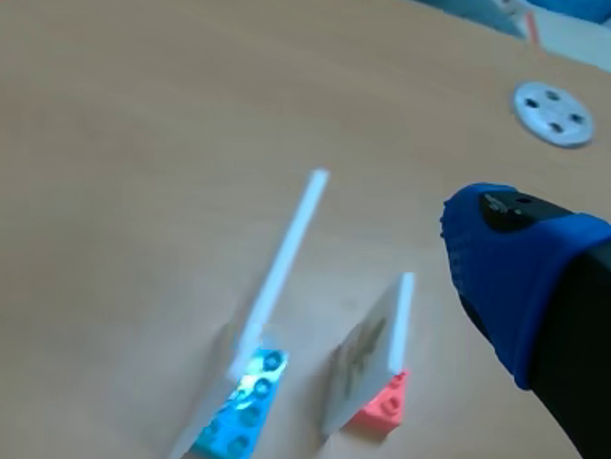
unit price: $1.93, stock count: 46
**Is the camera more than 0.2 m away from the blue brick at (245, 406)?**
Yes.

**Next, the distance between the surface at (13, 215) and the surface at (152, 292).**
0.096 m.

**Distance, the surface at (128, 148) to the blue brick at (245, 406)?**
0.187 m.

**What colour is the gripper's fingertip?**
Blue, with some black.

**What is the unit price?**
The unit price is $1.93.

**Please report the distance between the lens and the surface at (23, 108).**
0.403 m.

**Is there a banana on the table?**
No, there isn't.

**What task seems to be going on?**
A gripper seems to be handling or arranging thin panels and toy bricks on a table.

